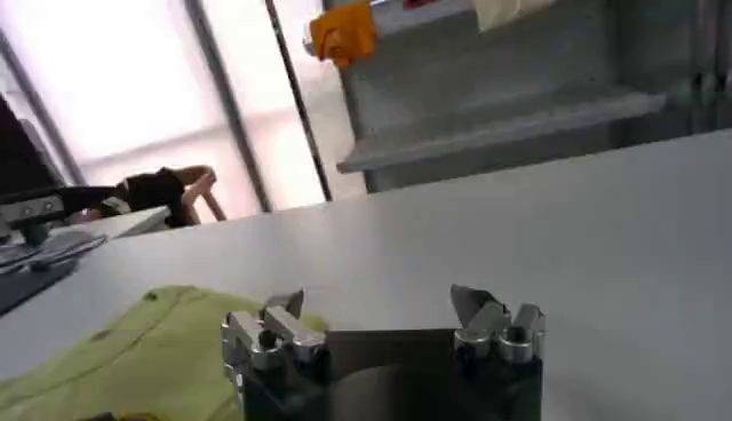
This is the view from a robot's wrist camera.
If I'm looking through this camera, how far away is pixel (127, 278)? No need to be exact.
It's roughly 23 in from the lens.
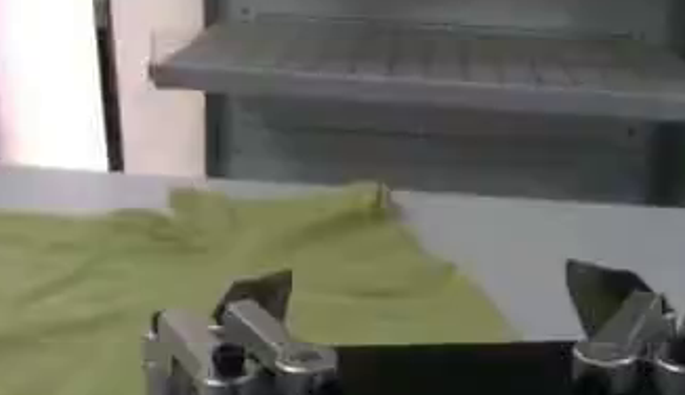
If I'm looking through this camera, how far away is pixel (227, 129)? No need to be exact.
It's roughly 58 in from the lens.
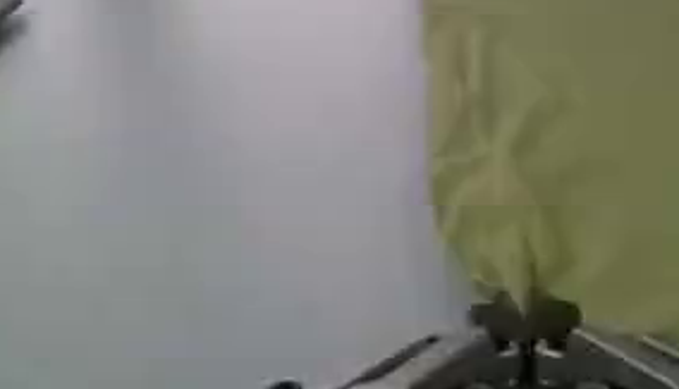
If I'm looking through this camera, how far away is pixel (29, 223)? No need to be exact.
It's roughly 12 in from the lens.
